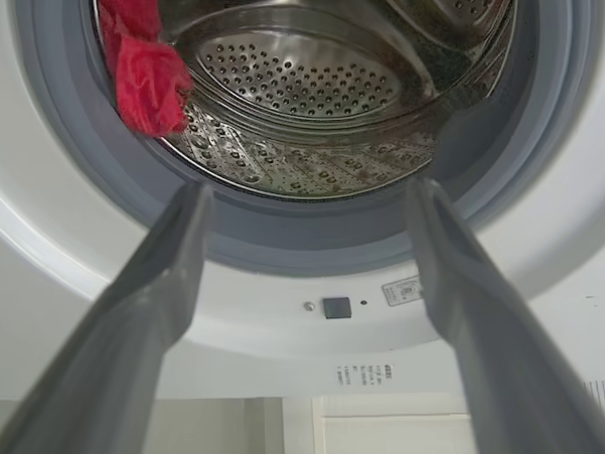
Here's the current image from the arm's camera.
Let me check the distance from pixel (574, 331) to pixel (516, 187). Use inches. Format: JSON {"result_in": 5.5}
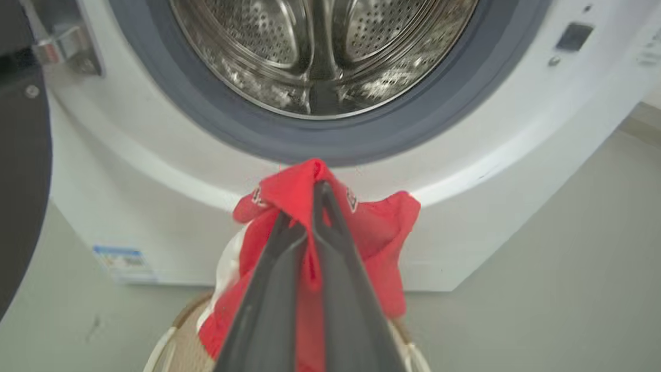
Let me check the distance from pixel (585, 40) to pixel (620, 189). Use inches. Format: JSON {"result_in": 37.3}
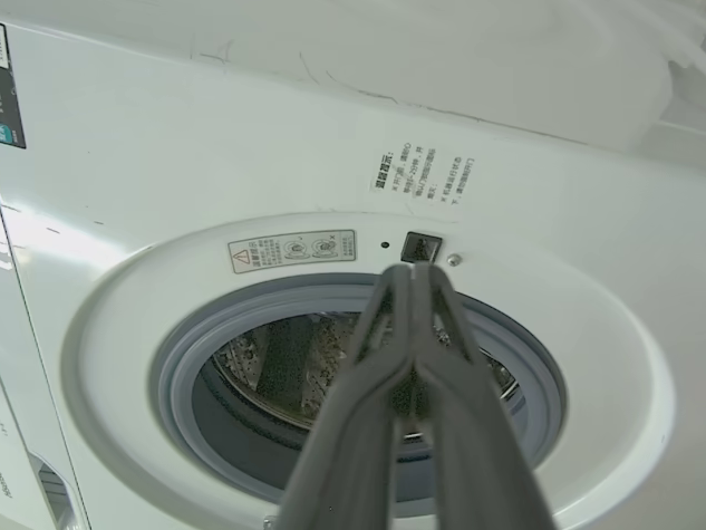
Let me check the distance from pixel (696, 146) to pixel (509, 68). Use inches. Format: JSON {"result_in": 4.7}
